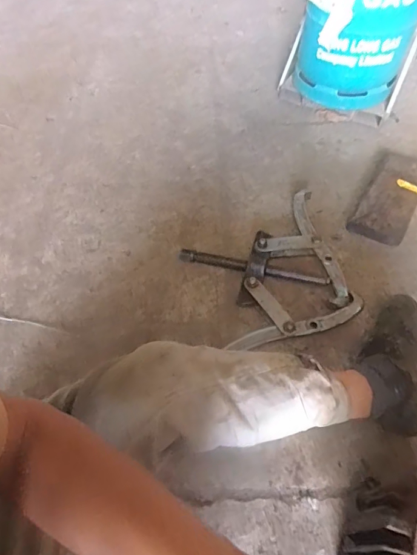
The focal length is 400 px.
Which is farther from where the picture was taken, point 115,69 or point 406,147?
point 115,69

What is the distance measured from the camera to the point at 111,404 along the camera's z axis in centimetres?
48.9

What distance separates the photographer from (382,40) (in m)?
1.027

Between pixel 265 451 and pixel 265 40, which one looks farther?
pixel 265 40

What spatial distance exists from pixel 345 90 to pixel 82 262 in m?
0.881

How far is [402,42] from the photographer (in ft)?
3.418

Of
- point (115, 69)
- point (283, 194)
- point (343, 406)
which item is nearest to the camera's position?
point (343, 406)

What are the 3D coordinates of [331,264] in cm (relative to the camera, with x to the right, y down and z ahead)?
(26.3, -3.0, 89.1)

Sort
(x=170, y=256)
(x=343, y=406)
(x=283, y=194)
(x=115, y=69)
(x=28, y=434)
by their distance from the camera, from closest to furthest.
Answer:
(x=28, y=434) → (x=343, y=406) → (x=170, y=256) → (x=283, y=194) → (x=115, y=69)

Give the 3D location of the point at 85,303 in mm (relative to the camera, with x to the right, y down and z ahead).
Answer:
(-273, 57, 870)

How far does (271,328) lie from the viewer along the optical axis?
822mm

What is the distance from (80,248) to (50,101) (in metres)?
0.709

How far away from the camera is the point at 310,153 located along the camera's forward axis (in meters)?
1.165

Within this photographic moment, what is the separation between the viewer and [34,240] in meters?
0.996

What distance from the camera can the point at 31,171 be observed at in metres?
1.140

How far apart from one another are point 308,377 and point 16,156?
1048mm

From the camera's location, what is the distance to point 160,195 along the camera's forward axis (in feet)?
3.564

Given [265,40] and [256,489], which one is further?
[265,40]

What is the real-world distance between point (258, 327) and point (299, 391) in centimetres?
24.0

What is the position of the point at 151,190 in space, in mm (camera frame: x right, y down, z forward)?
(-162, -246, 1101)

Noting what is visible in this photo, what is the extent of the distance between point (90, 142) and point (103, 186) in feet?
0.794

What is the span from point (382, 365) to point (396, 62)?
850mm

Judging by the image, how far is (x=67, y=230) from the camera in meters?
1.012
